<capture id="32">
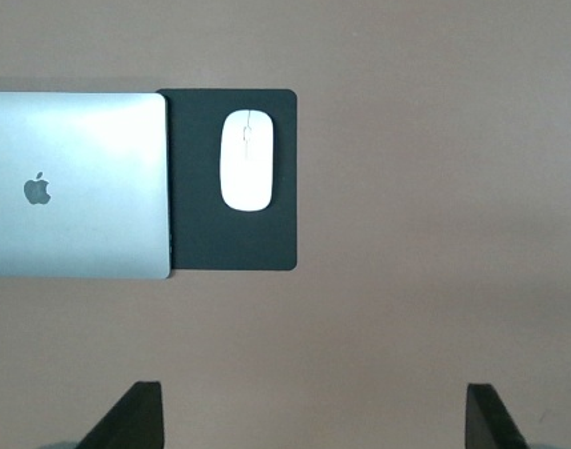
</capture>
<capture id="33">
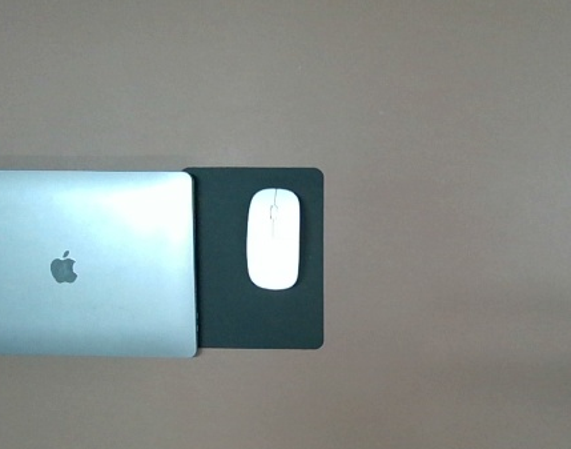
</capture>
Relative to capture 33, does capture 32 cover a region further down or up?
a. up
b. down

b. down

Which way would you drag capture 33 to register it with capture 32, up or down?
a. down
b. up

b. up

